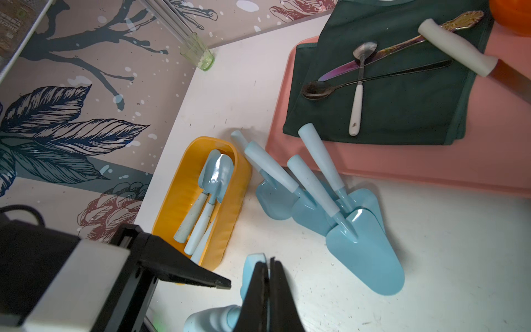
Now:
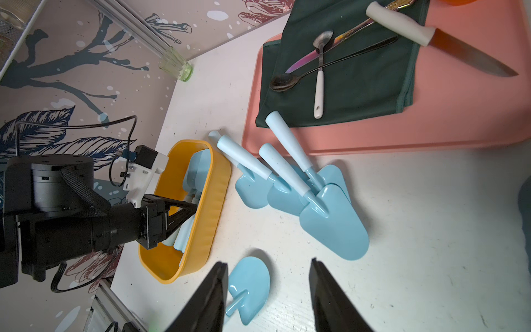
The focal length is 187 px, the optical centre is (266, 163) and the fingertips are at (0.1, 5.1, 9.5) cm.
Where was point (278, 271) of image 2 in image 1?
[296, 288]
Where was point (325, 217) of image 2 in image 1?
[354, 242]
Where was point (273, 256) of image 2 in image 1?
[292, 271]
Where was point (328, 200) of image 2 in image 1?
[358, 225]
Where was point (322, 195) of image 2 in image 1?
[353, 219]
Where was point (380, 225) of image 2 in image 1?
[414, 260]
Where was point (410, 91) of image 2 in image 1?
[462, 124]
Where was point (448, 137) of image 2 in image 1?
[501, 181]
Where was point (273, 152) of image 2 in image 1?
[302, 165]
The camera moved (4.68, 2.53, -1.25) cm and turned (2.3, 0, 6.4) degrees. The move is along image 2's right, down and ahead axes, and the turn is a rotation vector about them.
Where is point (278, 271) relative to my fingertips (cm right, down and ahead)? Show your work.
Same point in image 1: (296, 288)
Lens distortion: small
Corrected for the turn = (296, 288) rotated by (-2.3, 0, -6.4) degrees = (311, 295)
Parallax in x = 311 − 278 = 33 px
Pixels from centre = 311 − 266 = 45 px
Depth = (focal length × move right − pixels from centre × move ahead) ÷ parallax = (187 × 4.68 − 45 × (-1.25)) ÷ 33 = (875.16 − (-56.25)) ÷ 33 = 931.41 ÷ 33 = 28.2 cm
Right of the camera ≈ 1.8 cm
Down from the camera ≈ 15.2 cm
From the fingertips = (right, down, depth) − fingertips = (1.8, 15.2, 28.2) − (0.1, 5.1, 9.5) = (1.7, 10.1, 18.7) cm
If I closed now, would that point be between the fingertips? no
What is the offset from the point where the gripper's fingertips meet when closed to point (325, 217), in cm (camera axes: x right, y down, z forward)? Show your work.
Same point in image 1: (354, 242)
Lens distortion: small
Corrected for the turn = (354, 242) rotated by (-2.3, 0, -6.4) degrees = (364, 240)
Parallax in x = 364 − 325 = 39 px
Pixels from centre = 364 − 266 = 98 px
Depth = (focal length × move right − pixels from centre × move ahead) ÷ parallax = (187 × 4.68 − 98 × (-1.25)) ÷ 39 = (875.16 − (-122.5)) ÷ 39 = 997.66 ÷ 39 = 25.6 cm
Right of the camera ≈ 8.1 cm
Down from the camera ≈ 6.8 cm
From the fingertips = (right, down, depth) − fingertips = (8.1, 6.8, 25.6) − (0.1, 5.1, 9.5) = (8.0, 1.7, 16.1) cm
If I closed now, would that point be between the fingertips? no
